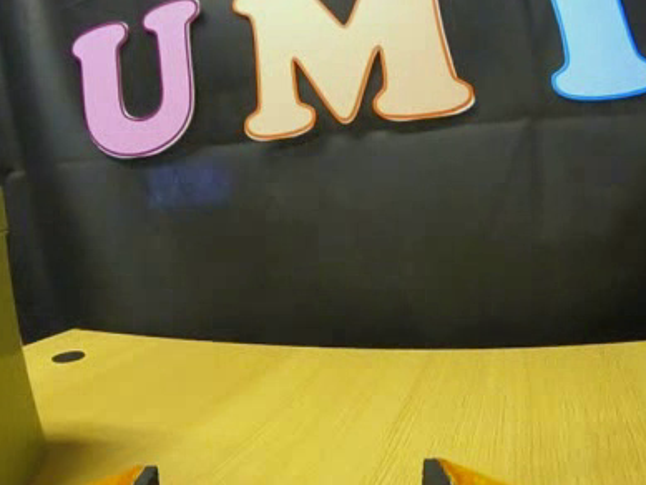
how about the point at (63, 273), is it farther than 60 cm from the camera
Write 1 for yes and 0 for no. 1
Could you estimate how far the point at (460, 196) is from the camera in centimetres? About 77.4 cm
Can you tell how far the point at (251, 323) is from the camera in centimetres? About 90.7 cm
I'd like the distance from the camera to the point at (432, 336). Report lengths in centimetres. About 80.7 cm
